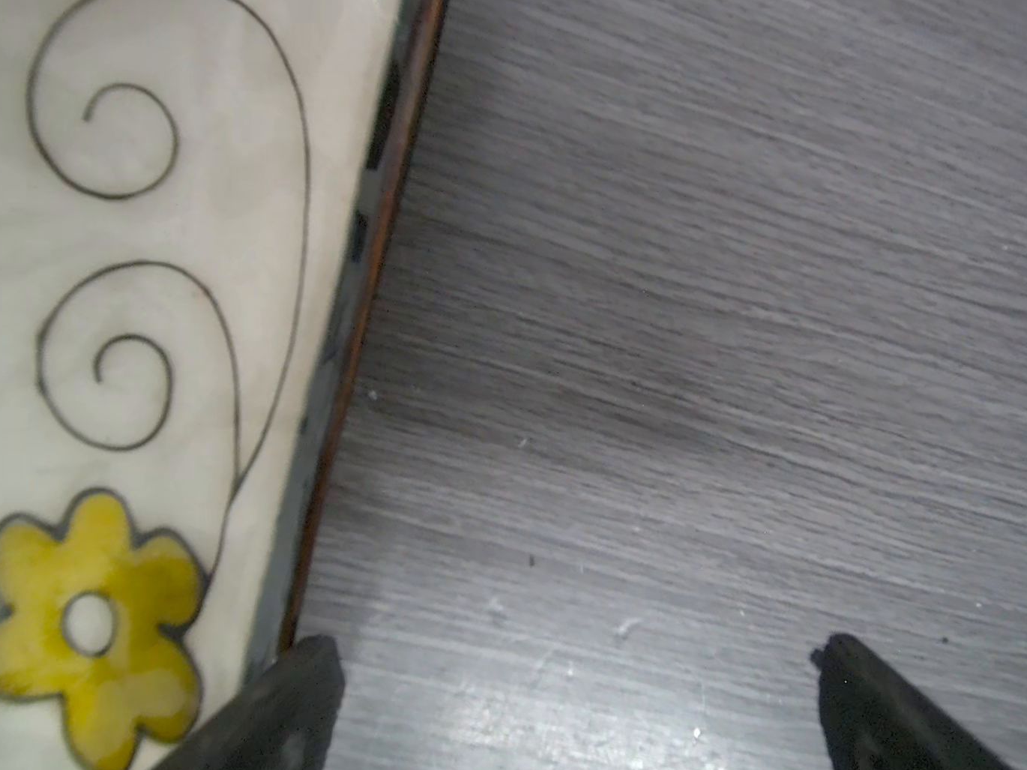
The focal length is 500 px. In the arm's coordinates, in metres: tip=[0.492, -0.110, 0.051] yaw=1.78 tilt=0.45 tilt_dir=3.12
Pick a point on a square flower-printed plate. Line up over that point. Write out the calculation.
Square flower-printed plate: at (106, 118)
Where the gripper would land: (551, 587)
Offset right in the picture: about -0.084 m
Offset up in the picture: about 0.096 m
Picture right, in the arm's axes = (cos(yaw), sin(yaw)) = (cos(1.78), sin(1.78)) = (-0.208, 0.978)
Picture up, in the arm's axes = (-sin(yaw), cos(yaw)) = (-0.978, -0.208)
Move = offset right * picture right + offset up * picture up = -0.084 * (-0.208, 0.978) + 0.096 * (-0.978, -0.208) = (-0.076, -0.102) m
Target = tip + move = (0.492, -0.110) + (-0.076, -0.102) = (0.416, -0.212) m
Length of the move = sqrt((-0.076)^2 + (-0.102)^2) = 0.127 m
Lined up before the move (within 0.02 m)? 0.127 >= 0.02, so no
